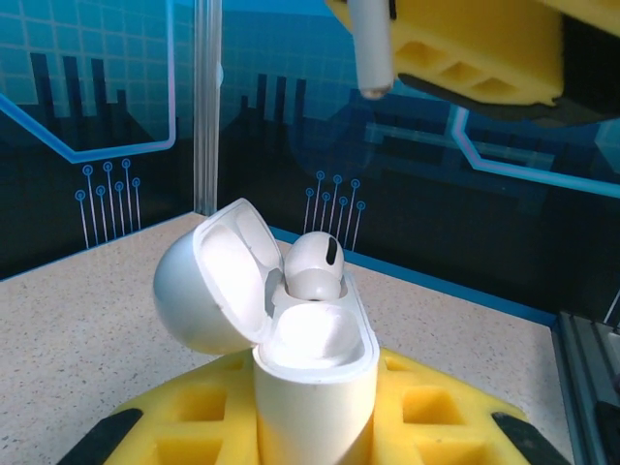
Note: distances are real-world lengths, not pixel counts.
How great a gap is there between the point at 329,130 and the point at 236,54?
0.244m

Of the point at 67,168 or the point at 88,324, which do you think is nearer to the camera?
the point at 88,324

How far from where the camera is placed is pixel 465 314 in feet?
1.881

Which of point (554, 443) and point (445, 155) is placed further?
point (445, 155)

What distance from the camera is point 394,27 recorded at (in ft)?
0.243

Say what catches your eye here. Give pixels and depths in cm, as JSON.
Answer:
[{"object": "upright white charging case", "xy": [315, 383], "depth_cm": 5.3}]

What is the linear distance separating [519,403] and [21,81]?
738 millimetres

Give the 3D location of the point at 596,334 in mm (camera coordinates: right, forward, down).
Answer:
(430, 560, 154)

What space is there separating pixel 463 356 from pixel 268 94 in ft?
1.867

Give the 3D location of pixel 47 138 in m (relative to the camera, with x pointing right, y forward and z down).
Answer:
(-0.385, 0.549, -0.138)

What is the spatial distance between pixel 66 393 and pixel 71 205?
1.152ft

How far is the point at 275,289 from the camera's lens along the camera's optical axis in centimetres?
8.0

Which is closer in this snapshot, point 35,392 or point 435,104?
point 35,392

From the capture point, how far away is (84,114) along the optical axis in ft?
1.925

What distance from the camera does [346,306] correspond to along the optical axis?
73 mm

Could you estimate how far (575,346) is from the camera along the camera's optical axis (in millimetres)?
526

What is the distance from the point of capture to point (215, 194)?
2.821ft

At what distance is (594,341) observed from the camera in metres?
0.541
